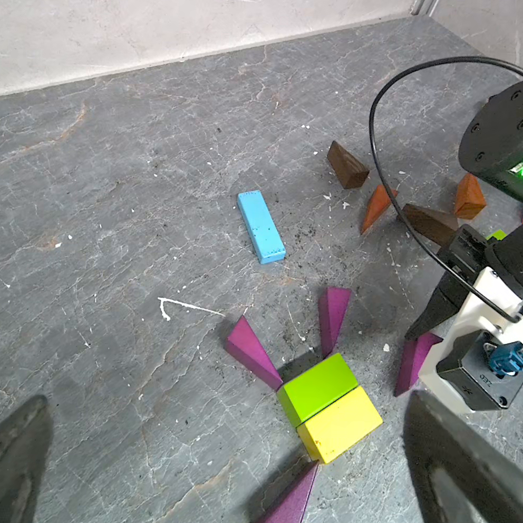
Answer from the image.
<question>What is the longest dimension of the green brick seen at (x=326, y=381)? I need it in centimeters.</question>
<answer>Approximately 6 centimeters</answer>
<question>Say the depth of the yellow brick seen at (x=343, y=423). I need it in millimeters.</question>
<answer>Approximately 281 millimeters</answer>
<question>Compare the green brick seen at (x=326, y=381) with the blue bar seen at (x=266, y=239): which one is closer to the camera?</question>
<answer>The green brick</answer>
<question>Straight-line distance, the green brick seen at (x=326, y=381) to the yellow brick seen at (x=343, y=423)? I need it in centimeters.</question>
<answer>Approximately 3 centimeters</answer>
